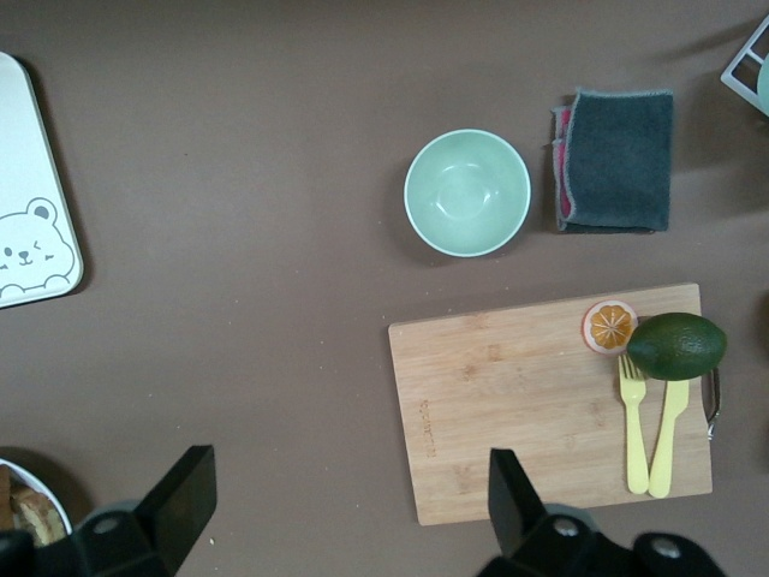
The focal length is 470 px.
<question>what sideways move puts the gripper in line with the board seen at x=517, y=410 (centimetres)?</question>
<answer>right 15.7</answer>
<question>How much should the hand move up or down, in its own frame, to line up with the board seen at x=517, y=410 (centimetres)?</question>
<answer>down 11.2</answer>
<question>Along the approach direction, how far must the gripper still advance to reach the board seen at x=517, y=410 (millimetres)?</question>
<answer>334</answer>
